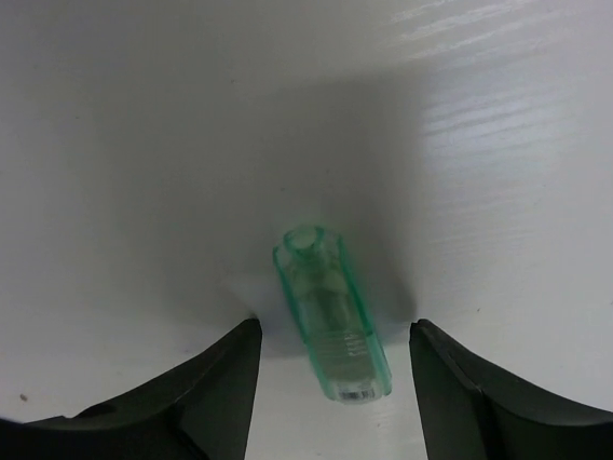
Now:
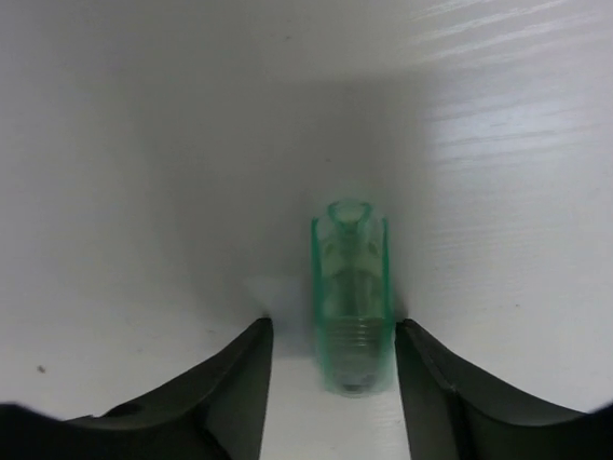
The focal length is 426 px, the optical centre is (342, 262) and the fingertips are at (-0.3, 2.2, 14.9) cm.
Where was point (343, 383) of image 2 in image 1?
[339, 391]
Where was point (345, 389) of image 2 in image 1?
[341, 396]
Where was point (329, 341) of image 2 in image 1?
[317, 353]
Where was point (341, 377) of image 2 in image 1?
[336, 385]
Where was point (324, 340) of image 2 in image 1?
[312, 350]
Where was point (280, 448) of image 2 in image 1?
[267, 456]
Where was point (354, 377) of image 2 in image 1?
[350, 384]
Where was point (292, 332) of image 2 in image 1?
[284, 332]
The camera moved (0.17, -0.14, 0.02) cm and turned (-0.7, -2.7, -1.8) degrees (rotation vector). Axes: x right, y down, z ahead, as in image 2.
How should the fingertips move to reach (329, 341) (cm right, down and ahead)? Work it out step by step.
Same point in image 1: (317, 353)
Lens distortion: small
With the camera's turn undone = (317, 353) rotated by (0.7, 2.7, 1.8) degrees = (334, 347)
Parallax in y = 347 − 341 = 6 px, too small to triangulate
Estimated depth ≈ 13.1 cm
Right of the camera = (x − centre x) × depth ÷ focal length = (329 − 342) × 13.1 ÷ 426 = -0.4 cm
Down from the camera = (y − centre y) × depth ÷ focal length = (341 − 262) × 13.1 ÷ 426 = 2.4 cm
From the fingertips = (right, down, depth) − fingertips = (-0.4, 2.4, 13.1) − (-0.3, 2.2, 14.9) = (-0.1, 0.2, -1.8) cm
Between the fingers? maybe
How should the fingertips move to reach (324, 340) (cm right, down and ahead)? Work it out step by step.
Same point in image 1: (312, 350)
Lens distortion: small
With the camera's turn undone = (312, 350) rotated by (0.7, 2.7, 1.8) degrees = (330, 344)
Parallax in x = 330 − 324 = 6 px, too small to triangulate
Estimated depth ≈ 13.2 cm
Right of the camera = (x − centre x) × depth ÷ focal length = (324 − 342) × 13.2 ÷ 426 = -0.6 cm
Down from the camera = (y − centre y) × depth ÷ focal length = (340 − 262) × 13.2 ÷ 426 = 2.4 cm
From the fingertips = (right, down, depth) − fingertips = (-0.6, 2.4, 13.2) − (-0.3, 2.2, 14.9) = (-0.3, 0.2, -1.7) cm
Between the fingers? maybe
